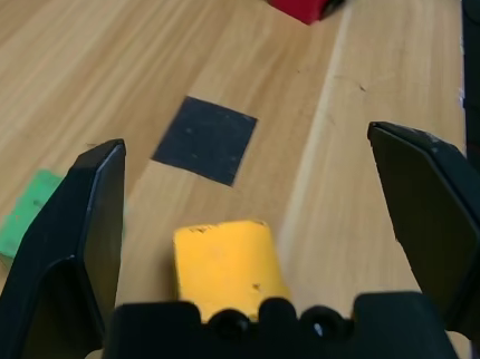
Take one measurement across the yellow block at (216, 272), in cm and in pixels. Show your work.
Physical span ≈ 4.1 cm
Edge pixels: (175, 277), (279, 266)
Span in the image = sqrt((279 - 175)^2 + (277 - 266)^2) = 105 px
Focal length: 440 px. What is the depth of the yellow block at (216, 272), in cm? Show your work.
Distance = focal length * physical span / span in the image = 440 * 4.1 / 105 = 17.2 cm
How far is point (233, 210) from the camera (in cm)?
23.2
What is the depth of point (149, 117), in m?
0.270
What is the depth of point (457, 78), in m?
0.310
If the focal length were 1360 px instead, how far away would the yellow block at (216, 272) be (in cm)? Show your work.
Distance = focal length * physical span / span in the image = 1360 * 4.1 / 105 = 53.1 cm
